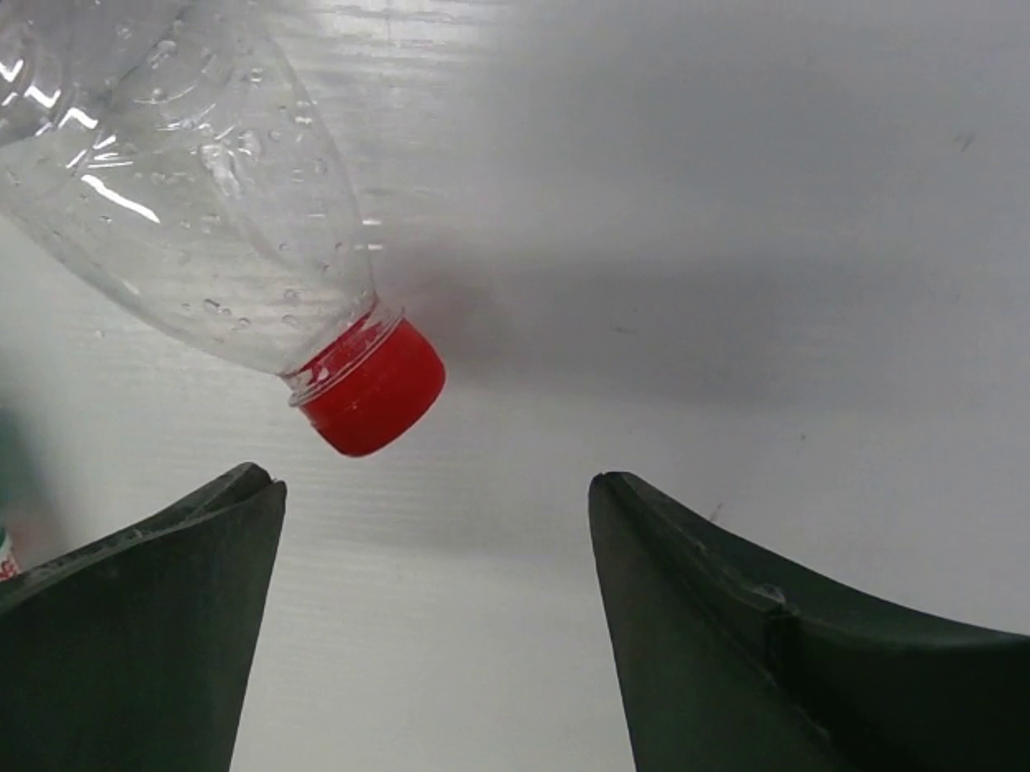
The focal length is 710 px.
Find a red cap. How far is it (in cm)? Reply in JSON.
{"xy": [383, 395], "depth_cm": 15.3}
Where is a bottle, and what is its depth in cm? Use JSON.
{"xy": [213, 215], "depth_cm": 15.1}
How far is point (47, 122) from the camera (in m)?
0.127
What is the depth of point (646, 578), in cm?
10.9
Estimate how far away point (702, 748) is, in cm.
8.6
